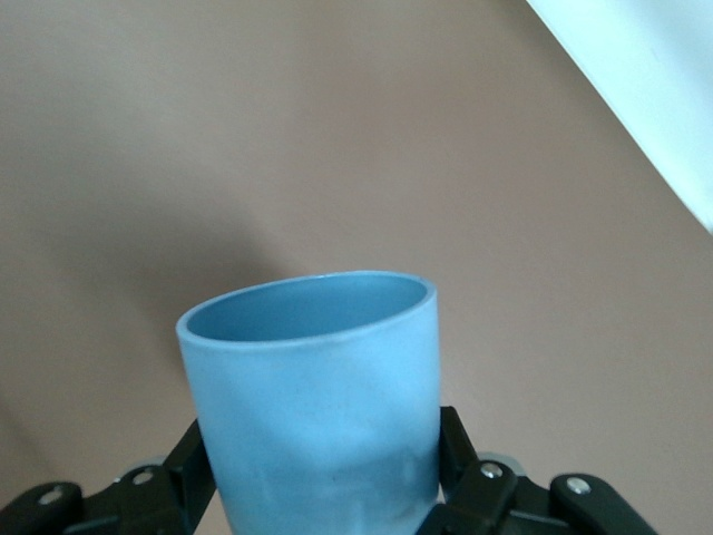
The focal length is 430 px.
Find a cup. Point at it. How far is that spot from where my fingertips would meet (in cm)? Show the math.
Where the fingertips would meet: pixel (330, 426), depth ≈ 16.4 cm
Cup: pixel (313, 373), depth ≈ 10.1 cm
Forward = object depth - fingertip depth = 10.1 - 16.4 = -6.3 cm
Right of the fingertips ≈ 0.0 cm
Down from the fingertips ≈ -3.5 cm
Total distance = sqrt(forward^2 + right^2 + down^2) = sqrt((-6.3)^2 + 0.0^2 + (-3.5)^2) = 7.2 cm
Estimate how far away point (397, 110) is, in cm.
32.1
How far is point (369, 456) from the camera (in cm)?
10.8
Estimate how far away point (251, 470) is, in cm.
10.9
